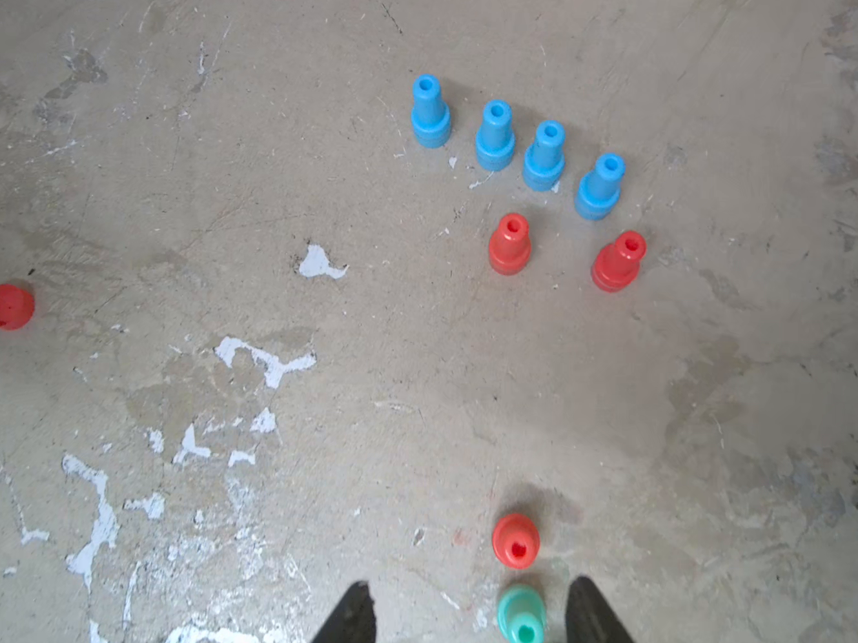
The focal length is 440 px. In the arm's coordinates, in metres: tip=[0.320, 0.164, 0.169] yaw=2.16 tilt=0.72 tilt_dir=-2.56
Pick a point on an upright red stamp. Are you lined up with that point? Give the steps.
Upright red stamp: at (514, 540)
Where the gripper would land if lowered vertically: (468, 527)
Gap right in the image ≈ 0.023 m
Gap up in the image ≈ -0.002 m
Image right, in the arm's axes = (cos(yaw), sin(yaw)) = (cos(2.16), sin(2.16)) = (-0.556, 0.831)
Image up, in the arm's axes = (-sin(yaw), cos(yaw)) = (-0.831, -0.556)
Move = gap right × image right + gap up × image up = 0.023 × (-0.556, 0.831) + (-0.002) × (-0.831, -0.556) = (-0.011, 0.020) m
Goal = tip + move = (0.320, 0.164) + (-0.011, 0.020) = (0.309, 0.184) m
Distance to move = √((-0.011)² + 0.020²) = 0.023 m
Lined up (within 0.02 m)? 0.023 ≥ 0.02, so no
